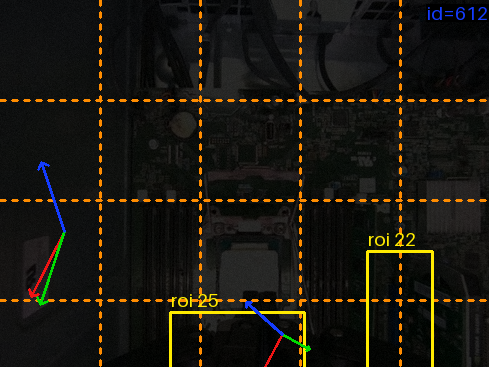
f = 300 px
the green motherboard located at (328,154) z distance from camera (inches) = 9.4
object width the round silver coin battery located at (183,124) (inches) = 0.8
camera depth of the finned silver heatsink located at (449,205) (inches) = 9.2
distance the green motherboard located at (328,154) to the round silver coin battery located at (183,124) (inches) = 4.5
